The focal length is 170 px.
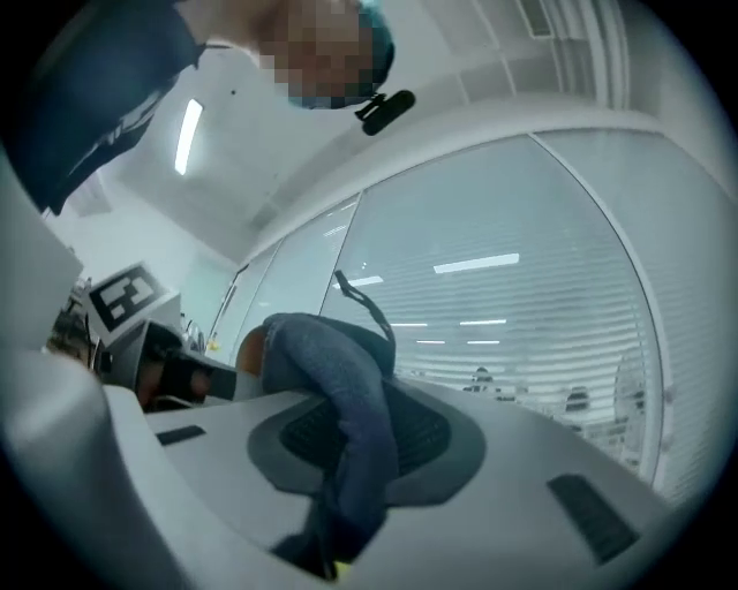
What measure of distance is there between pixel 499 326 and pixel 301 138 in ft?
8.71

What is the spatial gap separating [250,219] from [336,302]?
11.148 feet

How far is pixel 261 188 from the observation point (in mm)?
2305

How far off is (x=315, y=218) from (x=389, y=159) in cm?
78.4

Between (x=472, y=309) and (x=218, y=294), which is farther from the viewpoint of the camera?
(x=218, y=294)

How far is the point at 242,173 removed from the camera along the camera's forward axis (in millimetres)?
2048

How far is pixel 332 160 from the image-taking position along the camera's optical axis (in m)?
1.94

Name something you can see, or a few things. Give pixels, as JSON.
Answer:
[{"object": "cloth", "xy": [347, 393]}, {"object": "bowl", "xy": [251, 347]}]

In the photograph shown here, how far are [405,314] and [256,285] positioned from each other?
62.69 inches

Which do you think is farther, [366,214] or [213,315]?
[213,315]

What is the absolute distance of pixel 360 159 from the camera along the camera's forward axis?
61.83 inches

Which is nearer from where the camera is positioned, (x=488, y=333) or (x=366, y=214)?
(x=488, y=333)

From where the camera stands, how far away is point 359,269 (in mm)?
755

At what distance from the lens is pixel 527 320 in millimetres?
324

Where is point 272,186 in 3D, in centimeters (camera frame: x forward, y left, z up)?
(228.0, 152.2, 167.6)

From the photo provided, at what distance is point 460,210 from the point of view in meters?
0.58

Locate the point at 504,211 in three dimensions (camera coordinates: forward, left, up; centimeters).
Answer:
(47.1, -45.7, 27.5)

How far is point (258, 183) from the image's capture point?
223.4cm
